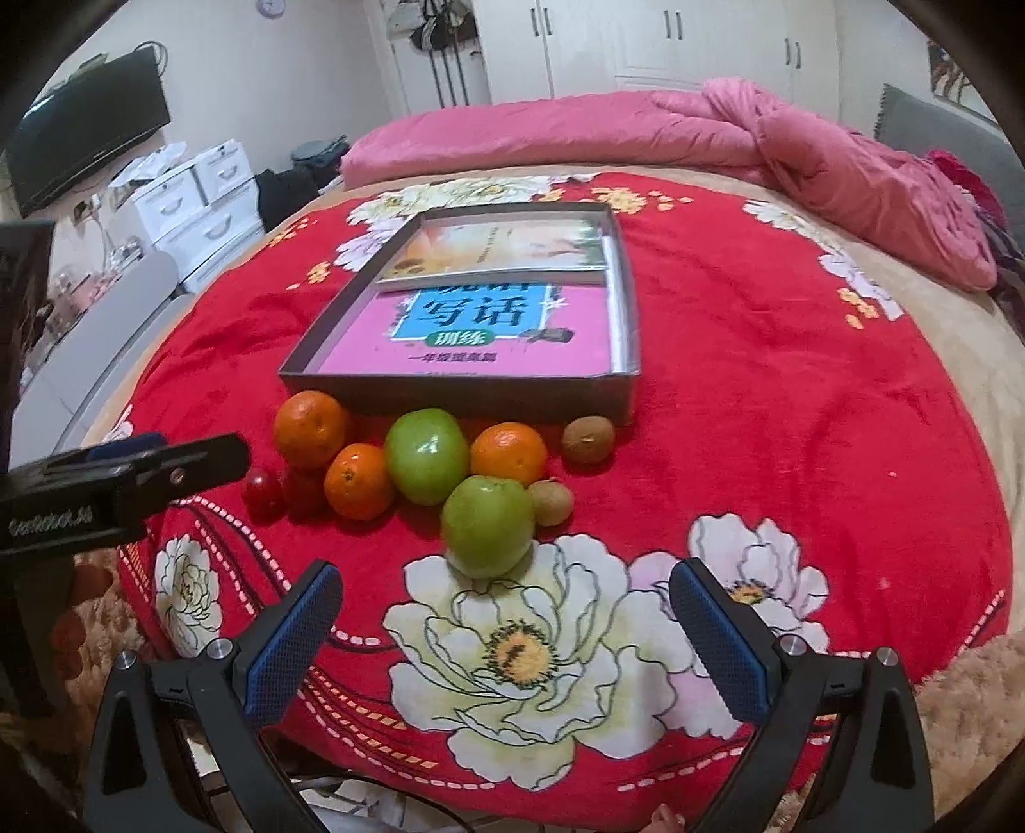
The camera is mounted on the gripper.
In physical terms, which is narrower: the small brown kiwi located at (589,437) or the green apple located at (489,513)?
small brown kiwi
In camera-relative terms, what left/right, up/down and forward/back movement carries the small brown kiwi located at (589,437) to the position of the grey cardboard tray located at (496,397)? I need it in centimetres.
left by 5; up by 2; forward by 2
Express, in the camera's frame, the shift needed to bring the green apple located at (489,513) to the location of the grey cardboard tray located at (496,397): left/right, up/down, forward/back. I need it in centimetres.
right by 0; up by 5; forward by 5
